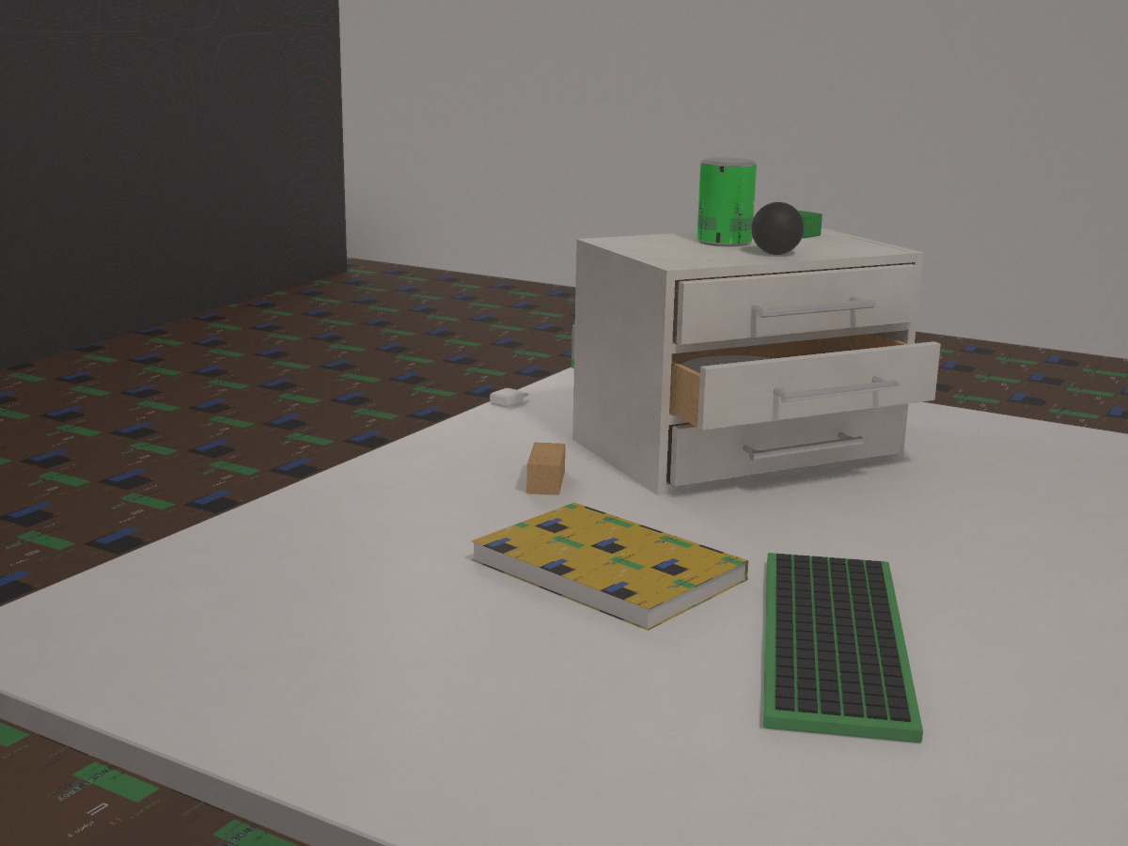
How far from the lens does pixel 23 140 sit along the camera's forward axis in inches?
200.23

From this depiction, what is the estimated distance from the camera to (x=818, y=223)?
1.830 metres

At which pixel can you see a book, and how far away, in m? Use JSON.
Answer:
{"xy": [611, 564], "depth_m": 1.373}

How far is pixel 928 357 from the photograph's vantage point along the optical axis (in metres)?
1.679

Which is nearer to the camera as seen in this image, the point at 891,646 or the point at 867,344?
the point at 891,646

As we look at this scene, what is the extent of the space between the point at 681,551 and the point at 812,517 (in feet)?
0.794

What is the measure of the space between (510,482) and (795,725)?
2.170ft

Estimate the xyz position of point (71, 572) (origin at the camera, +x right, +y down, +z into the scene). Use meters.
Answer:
(-1.237, 0.377, 3.298)

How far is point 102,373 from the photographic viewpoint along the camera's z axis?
5.121 meters

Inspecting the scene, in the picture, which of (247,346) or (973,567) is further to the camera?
(247,346)

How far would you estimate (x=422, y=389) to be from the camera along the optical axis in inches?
196.15

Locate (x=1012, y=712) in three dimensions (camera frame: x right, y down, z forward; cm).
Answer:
(38.9, 25.1, 113.6)

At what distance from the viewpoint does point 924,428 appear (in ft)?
6.361

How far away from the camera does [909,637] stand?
4.175ft

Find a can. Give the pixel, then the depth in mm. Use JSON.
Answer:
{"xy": [726, 201], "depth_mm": 1717}

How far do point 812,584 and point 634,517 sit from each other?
0.914 feet

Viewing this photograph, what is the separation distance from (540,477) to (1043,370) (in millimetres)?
4303

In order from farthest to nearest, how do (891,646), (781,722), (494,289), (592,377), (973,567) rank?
1. (494,289)
2. (592,377)
3. (973,567)
4. (891,646)
5. (781,722)

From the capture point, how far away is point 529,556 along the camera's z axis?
4.555ft
